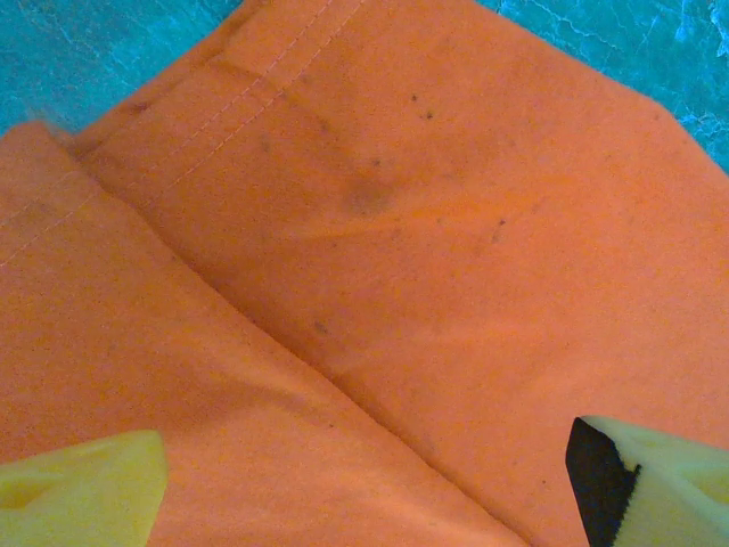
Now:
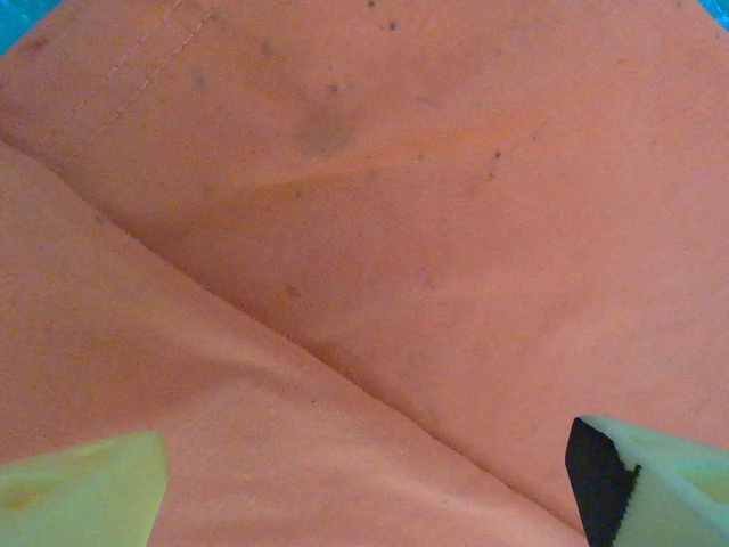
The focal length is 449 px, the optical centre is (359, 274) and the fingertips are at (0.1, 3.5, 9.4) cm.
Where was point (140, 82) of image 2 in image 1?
[216, 144]
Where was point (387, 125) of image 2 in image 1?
[416, 194]
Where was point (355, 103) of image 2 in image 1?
[393, 175]
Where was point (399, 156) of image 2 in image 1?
[422, 220]
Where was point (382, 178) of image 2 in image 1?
[405, 236]
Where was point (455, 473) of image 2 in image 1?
[444, 498]
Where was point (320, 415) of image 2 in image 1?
[334, 438]
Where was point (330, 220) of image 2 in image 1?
[359, 269]
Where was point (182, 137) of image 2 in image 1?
[246, 192]
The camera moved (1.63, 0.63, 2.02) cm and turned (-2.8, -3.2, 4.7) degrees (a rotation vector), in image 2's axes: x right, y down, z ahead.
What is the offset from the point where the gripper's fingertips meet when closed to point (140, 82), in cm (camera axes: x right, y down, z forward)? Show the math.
In image 1: (216, 144)
Lens distortion: small
With the camera's turn undone = (216, 144) rotated by (2.8, 3.2, -4.7) degrees = (230, 133)
Disparity in x = 230 − 140 = 90 px
Pixels from centre = 230 − 359 = -129 px
Depth = (focal length × move right − pixels from centre × move ahead) ÷ disparity = (449 × 1.63 − (-129) × 2.02) ÷ 90 = (731.87 − (-260.58)) ÷ 90 = 992.45 ÷ 90 = 11.0 cm
Right of the camera = (x − centre x) × depth ÷ focal length = (140 − 359) × 11.0 ÷ 449 = -5.4 cm
Down from the camera = (y − centre y) × depth ÷ focal length = (82 − 274) × 11.0 ÷ 449 = -4.7 cm
Offset = (right, down, depth) − fingertips = (-5.4, -4.7, 11.0) − (0.1, 3.5, 9.4) = (-5.5, -8.2, 1.6) cm
If I closed now, would that point be between the fingertips? no
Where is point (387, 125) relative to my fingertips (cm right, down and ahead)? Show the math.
In image 1: (416, 194)
Lens distortion: small
With the camera's turn undone = (416, 194) rotated by (2.8, 3.2, -4.7) degrees = (435, 165)
Disparity in x = 435 − 387 = 48 px
Pixels from centre = 435 − 359 = 76 px
Depth = (focal length × move right − pixels from centre × move ahead) ÷ disparity = (449 × 1.63 − 76 × 2.02) ÷ 48 = (731.87 − 153.52) ÷ 48 = 578.35 ÷ 48 = 12.0 cm
Right of the camera = (x − centre x) × depth ÷ focal length = (387 − 359) × 12.0 ÷ 449 = 0.7 cm
Down from the camera = (y − centre y) × depth ÷ focal length = (125 − 274) × 12.0 ÷ 449 = -4.0 cm
Offset = (right, down, depth) − fingertips = (0.7, -4.0, 12.0) − (0.1, 3.5, 9.4) = (0.6, -7.5, 2.6) cm
If I closed now, would that point be between the fingertips? no
